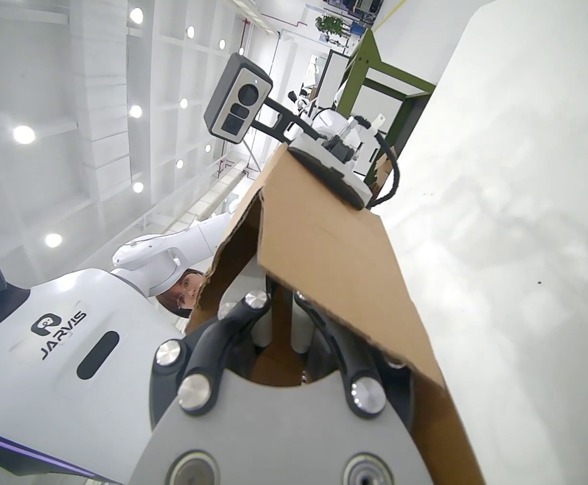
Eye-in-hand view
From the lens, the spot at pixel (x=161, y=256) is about 50.5 centimeters away.
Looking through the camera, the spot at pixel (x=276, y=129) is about 24.8 centimeters away.
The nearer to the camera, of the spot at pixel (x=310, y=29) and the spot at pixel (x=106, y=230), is the spot at pixel (x=106, y=230).
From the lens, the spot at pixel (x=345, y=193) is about 13.7 centimeters away.
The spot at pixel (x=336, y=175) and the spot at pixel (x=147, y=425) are 40.8 centimeters apart.
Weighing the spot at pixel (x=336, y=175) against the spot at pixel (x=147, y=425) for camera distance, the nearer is the spot at pixel (x=336, y=175).
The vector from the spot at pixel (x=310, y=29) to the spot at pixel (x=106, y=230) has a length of 626.1 centimeters.
